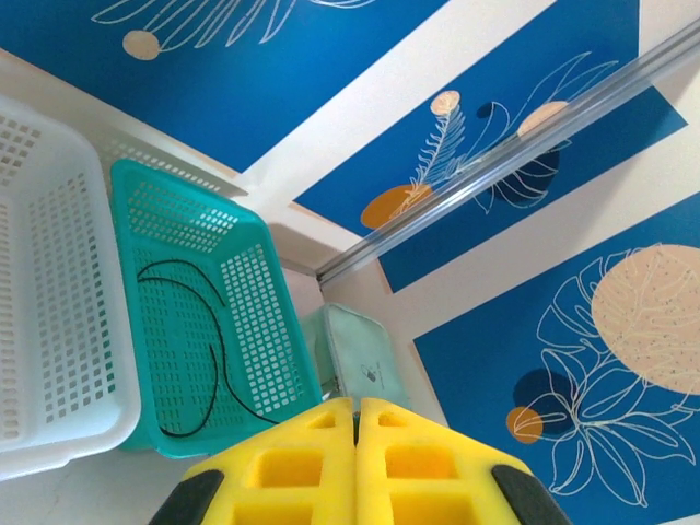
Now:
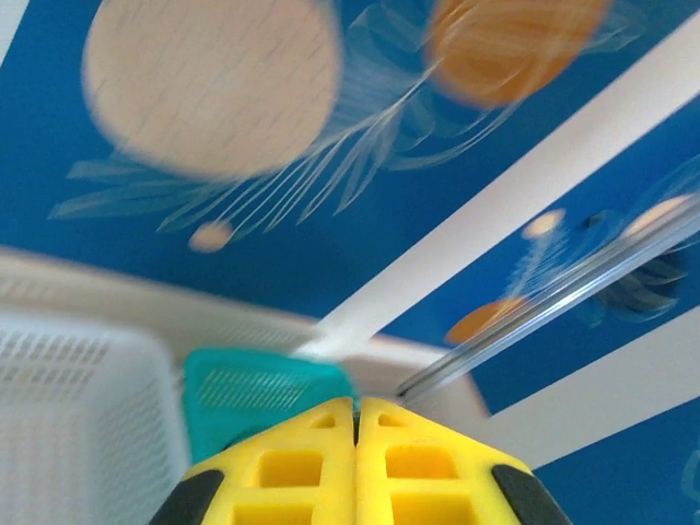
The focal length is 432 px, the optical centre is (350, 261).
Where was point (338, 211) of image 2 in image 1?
[264, 40]
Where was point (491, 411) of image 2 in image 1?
[393, 290]
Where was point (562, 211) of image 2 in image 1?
[457, 94]
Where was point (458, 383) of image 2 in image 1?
[370, 266]
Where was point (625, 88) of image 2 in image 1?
out of view
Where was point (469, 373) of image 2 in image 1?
[380, 258]
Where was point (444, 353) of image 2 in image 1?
[359, 239]
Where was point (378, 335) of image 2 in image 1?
[297, 204]
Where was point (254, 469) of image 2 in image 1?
on the gripper
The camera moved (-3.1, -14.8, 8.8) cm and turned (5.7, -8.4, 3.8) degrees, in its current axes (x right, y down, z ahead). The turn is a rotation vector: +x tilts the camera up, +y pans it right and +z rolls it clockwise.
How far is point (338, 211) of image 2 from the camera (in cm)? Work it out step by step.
Same point in image 1: (264, 40)
Lens distortion: small
Without the rotation = (264, 40) rotated by (-5.7, 8.4, -3.8) degrees = (319, 99)
Disparity in y = 99 - 211 = -112 px
Pixels from centre = 99 - 261 = -162 px
Depth = (focal length · move down - pixels from centre · move ahead) / disparity = (432 · (-14.8) - (-162) · 8.8) / (-112) = (-6393.6 - (-1425.6)) / (-112) = -4968 / (-112) = 44.4 cm
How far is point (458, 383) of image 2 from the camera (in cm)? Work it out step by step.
Same point in image 1: (370, 266)
Lens distortion: small
Without the rotation = (370, 266) rotated by (-5.7, 8.4, -3.8) degrees = (436, 306)
Disparity in y = 306 - 383 = -77 px
Pixels from centre = 306 - 261 = 45 px
Depth = (focal length · move down - pixels from centre · move ahead) / disparity = (432 · (-14.8) - 45 · 8.8) / (-77) = (-6393.6 - 396) / (-77) = -6789.6 / (-77) = 88.2 cm
